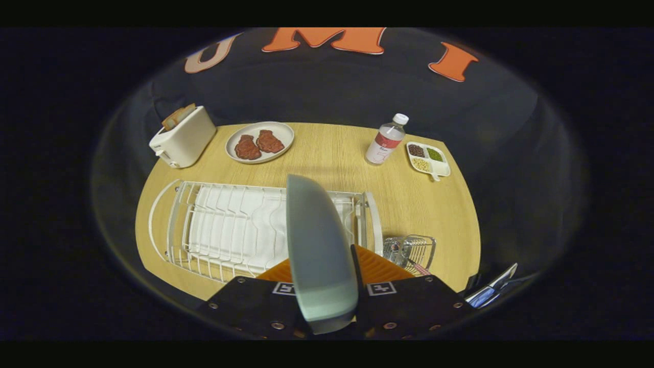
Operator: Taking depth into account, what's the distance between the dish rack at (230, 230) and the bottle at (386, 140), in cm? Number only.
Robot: 41.0
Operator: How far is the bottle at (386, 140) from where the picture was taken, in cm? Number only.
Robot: 34.8
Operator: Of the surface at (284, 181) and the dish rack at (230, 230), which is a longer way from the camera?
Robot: surface at (284, 181)
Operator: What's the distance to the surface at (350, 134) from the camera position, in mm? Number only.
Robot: 486
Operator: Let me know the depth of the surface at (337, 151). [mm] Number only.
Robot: 448
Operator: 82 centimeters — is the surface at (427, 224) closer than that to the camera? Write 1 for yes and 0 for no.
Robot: 1
